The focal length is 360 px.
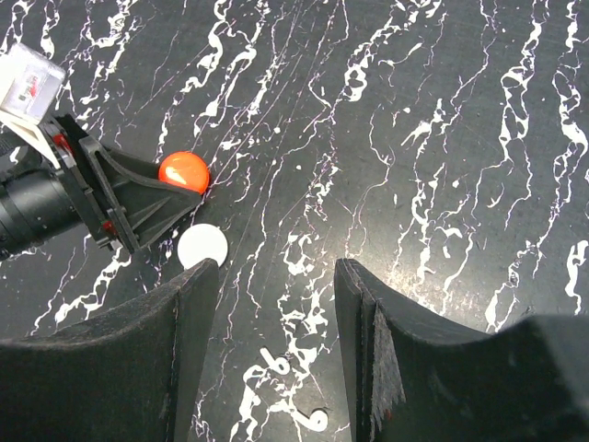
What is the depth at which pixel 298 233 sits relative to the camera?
362 mm

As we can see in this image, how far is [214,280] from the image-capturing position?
0.142m

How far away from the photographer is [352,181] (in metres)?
0.364

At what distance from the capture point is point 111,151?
0.335 metres

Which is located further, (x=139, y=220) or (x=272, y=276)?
(x=272, y=276)

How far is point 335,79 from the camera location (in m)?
0.389

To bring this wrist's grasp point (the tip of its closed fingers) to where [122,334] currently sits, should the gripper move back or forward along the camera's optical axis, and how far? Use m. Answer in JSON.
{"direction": "back", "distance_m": 0.081}

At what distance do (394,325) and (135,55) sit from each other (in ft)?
1.543

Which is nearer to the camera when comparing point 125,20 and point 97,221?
point 97,221

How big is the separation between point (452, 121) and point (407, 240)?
0.131m

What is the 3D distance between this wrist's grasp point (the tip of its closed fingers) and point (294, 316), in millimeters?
210

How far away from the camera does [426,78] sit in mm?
375

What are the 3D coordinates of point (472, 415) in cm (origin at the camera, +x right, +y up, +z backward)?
(2.4, -2.6, -4.8)

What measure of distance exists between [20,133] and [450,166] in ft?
1.165

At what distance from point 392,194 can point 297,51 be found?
0.194m

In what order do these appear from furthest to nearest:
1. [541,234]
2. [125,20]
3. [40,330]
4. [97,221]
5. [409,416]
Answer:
[125,20], [40,330], [541,234], [97,221], [409,416]

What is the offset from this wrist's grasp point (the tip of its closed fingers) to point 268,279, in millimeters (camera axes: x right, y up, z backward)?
(-18, -37, -208)

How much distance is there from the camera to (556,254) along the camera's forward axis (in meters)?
0.326

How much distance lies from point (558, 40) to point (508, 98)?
8.2 cm

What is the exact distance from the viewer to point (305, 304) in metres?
0.348

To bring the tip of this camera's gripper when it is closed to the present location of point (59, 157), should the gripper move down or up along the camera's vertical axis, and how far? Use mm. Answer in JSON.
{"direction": "up", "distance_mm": 63}

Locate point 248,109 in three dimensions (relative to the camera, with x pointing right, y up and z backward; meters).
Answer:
(-0.052, 0.126, -0.396)

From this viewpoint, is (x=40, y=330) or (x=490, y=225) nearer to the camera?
(x=490, y=225)

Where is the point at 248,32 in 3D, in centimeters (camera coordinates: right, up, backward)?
(-5.3, 22.1, -41.5)

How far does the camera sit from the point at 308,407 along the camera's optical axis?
0.329 metres

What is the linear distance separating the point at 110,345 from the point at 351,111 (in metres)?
0.360

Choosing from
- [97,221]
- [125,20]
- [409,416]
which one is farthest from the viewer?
[125,20]
